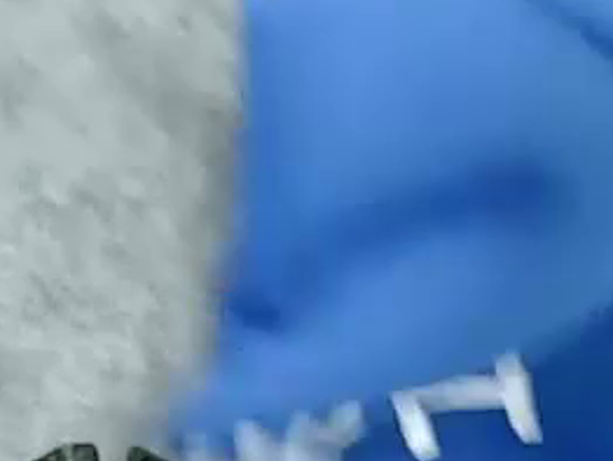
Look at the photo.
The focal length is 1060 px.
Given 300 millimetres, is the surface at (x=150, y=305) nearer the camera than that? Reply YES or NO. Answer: YES
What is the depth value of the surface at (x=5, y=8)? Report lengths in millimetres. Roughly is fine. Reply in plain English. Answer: Roughly 128 millimetres.
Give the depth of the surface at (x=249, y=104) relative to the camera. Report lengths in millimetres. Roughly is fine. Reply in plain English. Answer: It's 137 millimetres away.
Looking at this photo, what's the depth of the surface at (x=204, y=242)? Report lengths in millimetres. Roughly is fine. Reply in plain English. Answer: About 135 millimetres from the camera.
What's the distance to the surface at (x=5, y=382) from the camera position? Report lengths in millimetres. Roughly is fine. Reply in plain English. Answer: Estimated at 129 millimetres.
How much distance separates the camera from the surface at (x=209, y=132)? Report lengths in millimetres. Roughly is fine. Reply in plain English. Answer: That's 134 millimetres.
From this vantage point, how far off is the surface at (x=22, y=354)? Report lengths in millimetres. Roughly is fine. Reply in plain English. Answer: About 130 millimetres from the camera.
